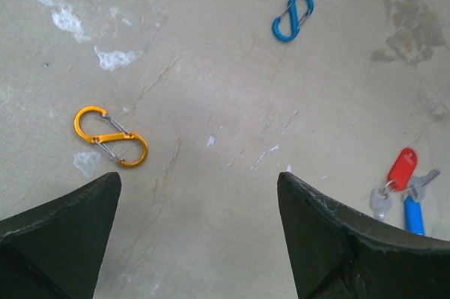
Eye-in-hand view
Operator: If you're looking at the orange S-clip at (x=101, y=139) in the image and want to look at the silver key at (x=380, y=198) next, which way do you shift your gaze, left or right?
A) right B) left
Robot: A) right
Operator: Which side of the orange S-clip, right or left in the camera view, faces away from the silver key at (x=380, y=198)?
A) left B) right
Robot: A) left
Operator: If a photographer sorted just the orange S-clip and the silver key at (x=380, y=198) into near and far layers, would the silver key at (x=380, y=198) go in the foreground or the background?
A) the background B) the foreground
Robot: A) the background
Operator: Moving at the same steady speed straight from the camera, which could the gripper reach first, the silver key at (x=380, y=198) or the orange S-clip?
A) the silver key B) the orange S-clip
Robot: B) the orange S-clip
